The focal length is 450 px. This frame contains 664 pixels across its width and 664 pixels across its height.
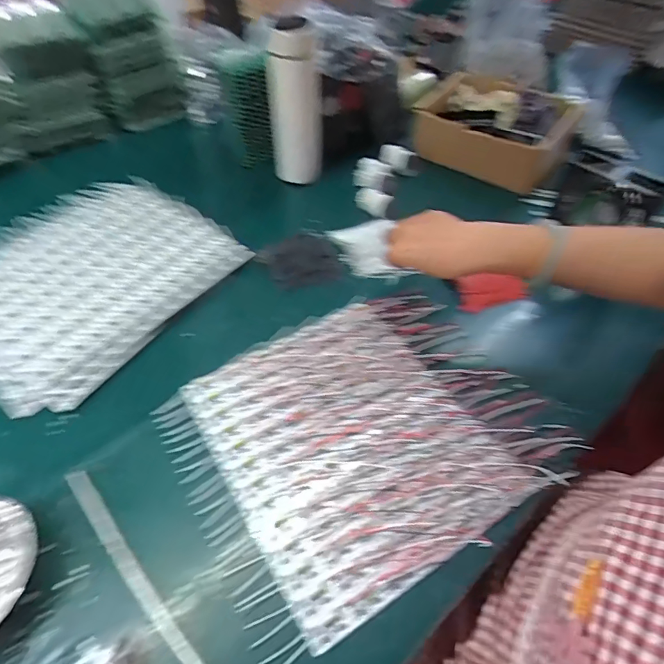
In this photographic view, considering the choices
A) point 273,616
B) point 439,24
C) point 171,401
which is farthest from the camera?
point 439,24

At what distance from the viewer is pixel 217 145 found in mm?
843

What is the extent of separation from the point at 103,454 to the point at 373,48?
2.212 feet

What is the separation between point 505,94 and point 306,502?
2.431ft

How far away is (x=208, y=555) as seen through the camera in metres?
0.396

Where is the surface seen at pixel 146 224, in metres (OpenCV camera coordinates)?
(-0.260, -0.151, 0.635)

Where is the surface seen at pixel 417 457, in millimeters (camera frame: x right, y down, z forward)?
(84, 124, 448)

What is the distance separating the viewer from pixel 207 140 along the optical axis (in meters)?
0.857

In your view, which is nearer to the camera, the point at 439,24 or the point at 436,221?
the point at 436,221

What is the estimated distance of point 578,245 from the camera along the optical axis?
439 mm

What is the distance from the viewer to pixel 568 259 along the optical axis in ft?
1.460

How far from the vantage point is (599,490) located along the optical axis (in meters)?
0.495

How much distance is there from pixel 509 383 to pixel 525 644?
0.244m

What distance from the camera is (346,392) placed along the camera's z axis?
19.58 inches

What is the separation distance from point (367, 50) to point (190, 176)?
426mm

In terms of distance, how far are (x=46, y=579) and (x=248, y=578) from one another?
6.85 inches

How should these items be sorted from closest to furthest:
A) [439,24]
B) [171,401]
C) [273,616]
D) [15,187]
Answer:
[273,616]
[171,401]
[15,187]
[439,24]

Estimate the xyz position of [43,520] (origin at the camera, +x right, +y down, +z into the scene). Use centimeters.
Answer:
(-26.8, 17.5, 42.0)

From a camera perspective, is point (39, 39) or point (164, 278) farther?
point (39, 39)

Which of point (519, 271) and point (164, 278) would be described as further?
point (164, 278)

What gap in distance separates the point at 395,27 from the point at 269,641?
1196 mm

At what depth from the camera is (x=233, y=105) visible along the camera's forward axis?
2.441ft

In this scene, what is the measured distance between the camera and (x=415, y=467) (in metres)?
0.442
